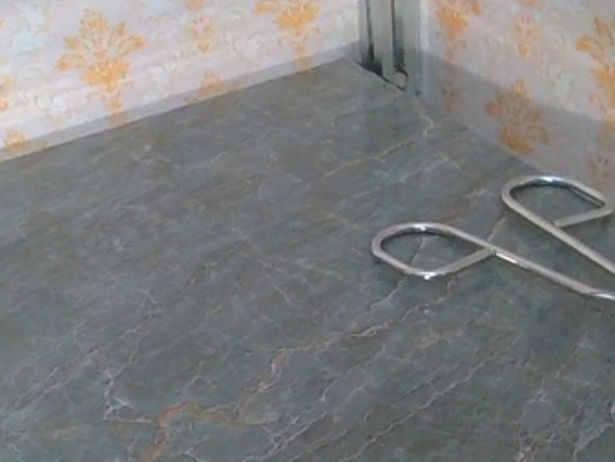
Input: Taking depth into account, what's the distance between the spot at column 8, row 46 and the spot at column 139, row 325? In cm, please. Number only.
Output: 25.5
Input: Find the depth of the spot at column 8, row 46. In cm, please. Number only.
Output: 44.5
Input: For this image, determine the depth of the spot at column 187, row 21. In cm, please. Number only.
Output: 48.9
